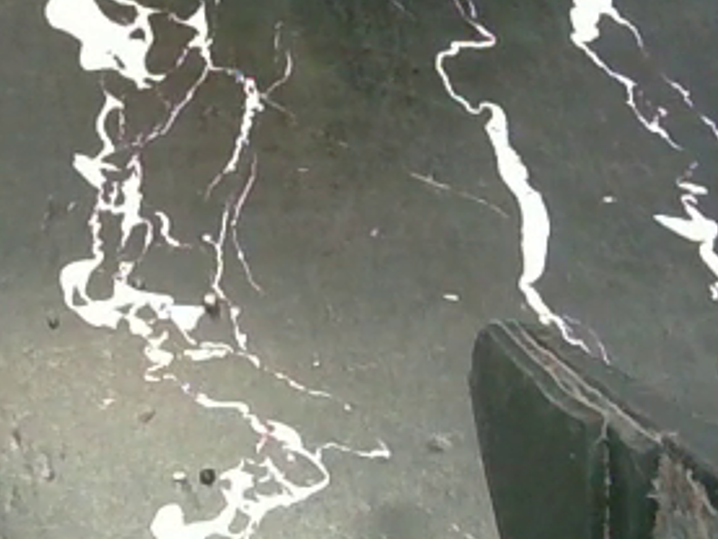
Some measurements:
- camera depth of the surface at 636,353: 22.2 cm
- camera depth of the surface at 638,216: 24.0 cm
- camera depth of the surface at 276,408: 20.5 cm
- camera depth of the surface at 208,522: 19.2 cm
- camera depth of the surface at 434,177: 23.8 cm
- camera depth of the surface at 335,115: 24.3 cm
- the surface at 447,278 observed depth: 22.5 cm
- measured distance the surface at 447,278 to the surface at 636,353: 4.2 cm
